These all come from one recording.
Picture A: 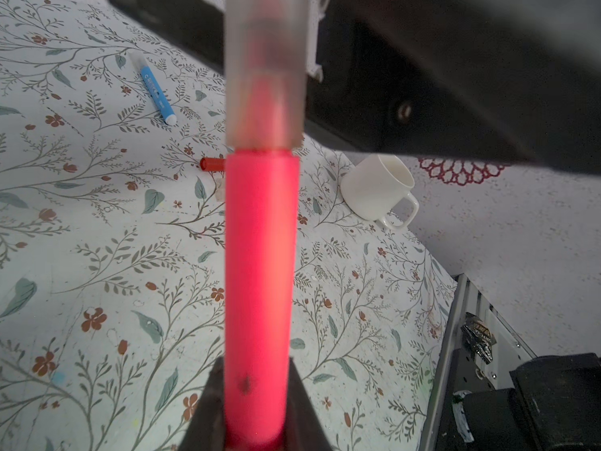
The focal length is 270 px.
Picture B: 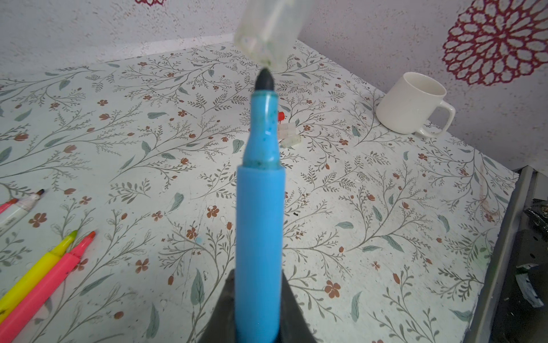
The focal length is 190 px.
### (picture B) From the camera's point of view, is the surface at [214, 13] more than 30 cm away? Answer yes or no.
Yes

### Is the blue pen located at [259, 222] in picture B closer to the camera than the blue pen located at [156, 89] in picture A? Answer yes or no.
Yes

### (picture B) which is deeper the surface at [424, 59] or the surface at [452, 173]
The surface at [424, 59]

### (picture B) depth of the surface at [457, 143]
42 cm

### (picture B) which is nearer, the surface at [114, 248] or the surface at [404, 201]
The surface at [114, 248]

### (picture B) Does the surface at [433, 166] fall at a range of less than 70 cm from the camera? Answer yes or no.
Yes

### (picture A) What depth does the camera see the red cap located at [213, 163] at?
33 cm

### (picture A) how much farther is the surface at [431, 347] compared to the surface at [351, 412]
14 cm

